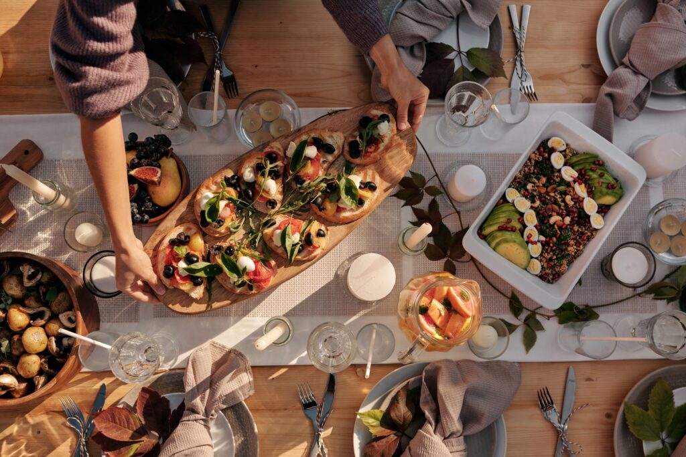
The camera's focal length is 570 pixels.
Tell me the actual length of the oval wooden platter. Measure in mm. 486 millimeters
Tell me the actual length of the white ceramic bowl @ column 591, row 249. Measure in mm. 282 millimeters
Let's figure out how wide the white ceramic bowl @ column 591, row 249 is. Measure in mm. 190 millimeters
